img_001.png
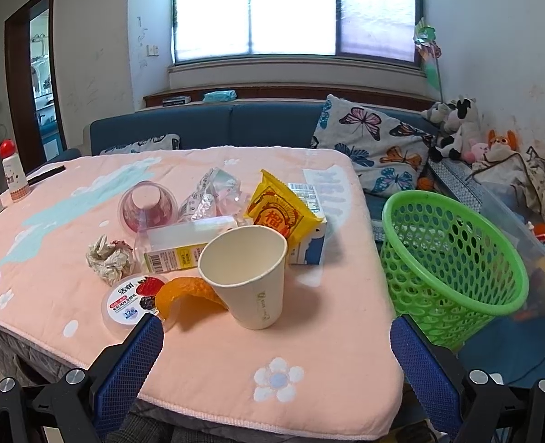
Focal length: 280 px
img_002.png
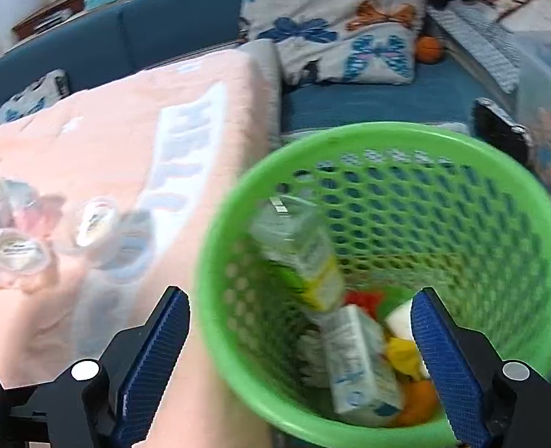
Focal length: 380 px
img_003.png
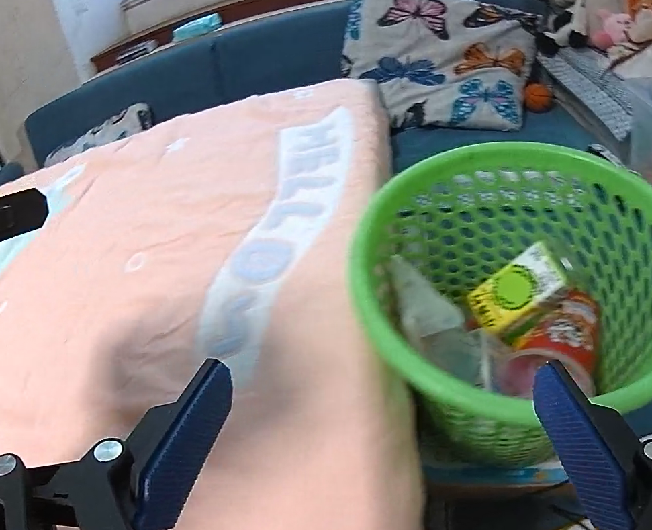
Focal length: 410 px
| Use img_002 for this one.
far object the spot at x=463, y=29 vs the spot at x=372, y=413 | spot at x=463, y=29 |
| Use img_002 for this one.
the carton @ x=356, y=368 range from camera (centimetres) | 32.7 |
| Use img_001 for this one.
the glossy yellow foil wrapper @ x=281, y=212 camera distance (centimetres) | 30.5 |
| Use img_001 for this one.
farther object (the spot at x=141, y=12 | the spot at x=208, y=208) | spot at x=141, y=12 |
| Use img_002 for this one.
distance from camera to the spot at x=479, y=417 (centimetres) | 6.4 |
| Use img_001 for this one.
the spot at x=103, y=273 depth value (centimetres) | 29.8 |
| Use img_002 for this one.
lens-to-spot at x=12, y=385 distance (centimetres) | 23.8 |
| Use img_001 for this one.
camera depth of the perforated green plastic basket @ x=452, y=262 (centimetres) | 46.8 |
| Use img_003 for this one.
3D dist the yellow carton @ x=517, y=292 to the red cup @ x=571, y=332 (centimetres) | 6.9 |
